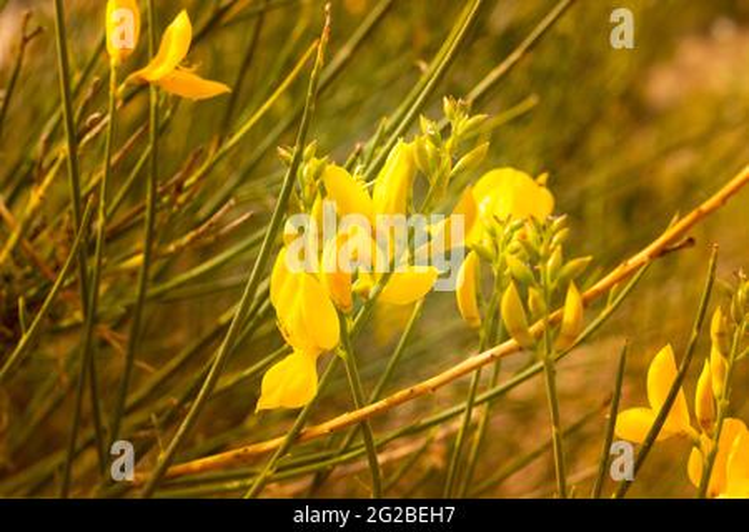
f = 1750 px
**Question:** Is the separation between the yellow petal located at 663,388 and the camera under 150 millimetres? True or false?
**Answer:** false

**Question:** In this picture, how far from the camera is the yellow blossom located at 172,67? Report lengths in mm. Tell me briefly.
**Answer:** Depth: 368 millimetres.

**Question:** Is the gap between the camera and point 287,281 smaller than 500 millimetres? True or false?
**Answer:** true

